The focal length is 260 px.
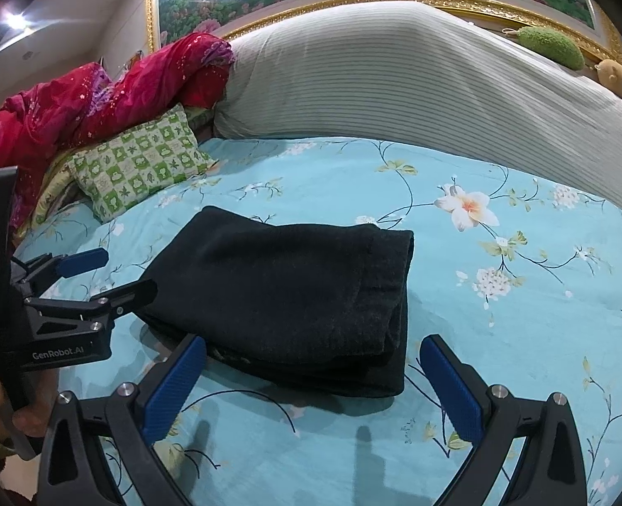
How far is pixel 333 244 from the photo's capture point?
0.644 feet

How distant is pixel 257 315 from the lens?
0.577ft

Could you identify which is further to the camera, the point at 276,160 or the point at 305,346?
the point at 276,160

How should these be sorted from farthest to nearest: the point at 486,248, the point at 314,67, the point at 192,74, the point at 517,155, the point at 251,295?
1. the point at 192,74
2. the point at 314,67
3. the point at 517,155
4. the point at 486,248
5. the point at 251,295

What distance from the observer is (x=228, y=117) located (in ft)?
2.332

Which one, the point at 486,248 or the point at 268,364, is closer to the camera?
the point at 268,364

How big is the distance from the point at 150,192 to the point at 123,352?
1.474 ft

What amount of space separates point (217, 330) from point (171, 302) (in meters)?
0.058

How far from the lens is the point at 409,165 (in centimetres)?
42.3

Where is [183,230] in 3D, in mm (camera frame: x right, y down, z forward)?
(-142, -26, 260)

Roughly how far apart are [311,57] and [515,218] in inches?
20.72

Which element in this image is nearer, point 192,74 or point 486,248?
point 486,248

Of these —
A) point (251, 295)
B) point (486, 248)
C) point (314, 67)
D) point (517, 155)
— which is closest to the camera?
point (251, 295)

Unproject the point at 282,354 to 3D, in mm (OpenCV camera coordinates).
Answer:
(-17, 61, 145)

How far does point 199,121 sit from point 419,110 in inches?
26.44

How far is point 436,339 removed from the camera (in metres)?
0.100

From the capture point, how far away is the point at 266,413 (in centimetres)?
15.8

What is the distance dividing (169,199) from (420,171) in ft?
1.652

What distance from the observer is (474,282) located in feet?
0.785

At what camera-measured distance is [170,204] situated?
18.40 inches

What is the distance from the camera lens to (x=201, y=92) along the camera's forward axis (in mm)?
572

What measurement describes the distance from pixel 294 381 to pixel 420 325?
0.119 metres

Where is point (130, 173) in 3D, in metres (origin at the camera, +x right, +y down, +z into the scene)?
(-0.423, -0.192, 0.472)
